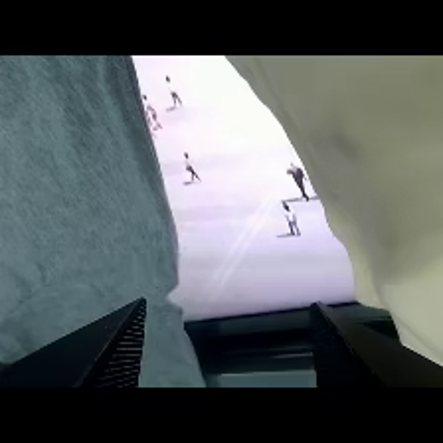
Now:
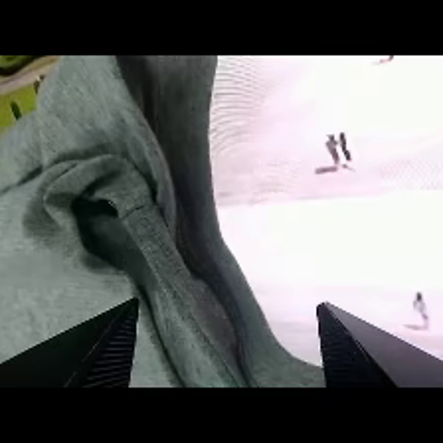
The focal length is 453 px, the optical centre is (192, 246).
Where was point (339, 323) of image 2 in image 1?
on the gripper
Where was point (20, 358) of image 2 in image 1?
on the gripper
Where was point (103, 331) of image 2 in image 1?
on the gripper
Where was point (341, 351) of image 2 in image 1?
on the gripper
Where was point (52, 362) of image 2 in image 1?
on the gripper
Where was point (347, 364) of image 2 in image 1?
on the gripper
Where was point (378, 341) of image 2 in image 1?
on the gripper
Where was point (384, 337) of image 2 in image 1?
on the gripper
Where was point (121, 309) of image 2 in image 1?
on the gripper
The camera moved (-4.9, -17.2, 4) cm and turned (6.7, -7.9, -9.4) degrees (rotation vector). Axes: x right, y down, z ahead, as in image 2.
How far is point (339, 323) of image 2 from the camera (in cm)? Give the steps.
Same point in image 1: it moves with the camera, so can't triangulate
Estimated depth ≈ 14.4 cm
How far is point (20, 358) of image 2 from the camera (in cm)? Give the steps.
Same point in image 1: it moves with the camera, so can't triangulate
Estimated depth ≈ 11.4 cm
